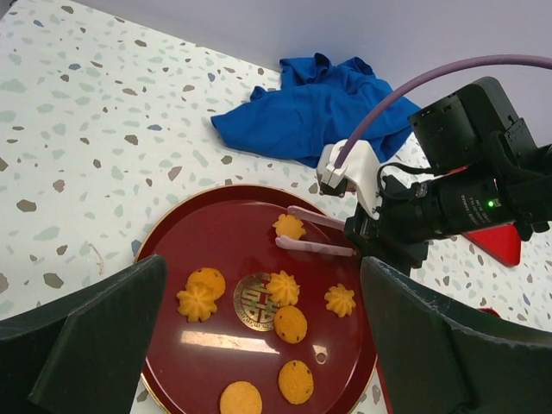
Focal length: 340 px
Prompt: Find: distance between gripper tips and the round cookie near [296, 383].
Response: 0.272 meters

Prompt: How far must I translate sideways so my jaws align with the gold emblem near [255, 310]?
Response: left 0.022 meters

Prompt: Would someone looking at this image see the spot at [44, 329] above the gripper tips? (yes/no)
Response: no

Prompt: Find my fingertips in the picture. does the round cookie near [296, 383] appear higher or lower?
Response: lower

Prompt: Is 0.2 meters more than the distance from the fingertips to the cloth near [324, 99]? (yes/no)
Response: no

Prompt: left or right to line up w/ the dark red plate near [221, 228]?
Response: left

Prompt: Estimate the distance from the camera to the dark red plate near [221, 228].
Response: 0.431 meters

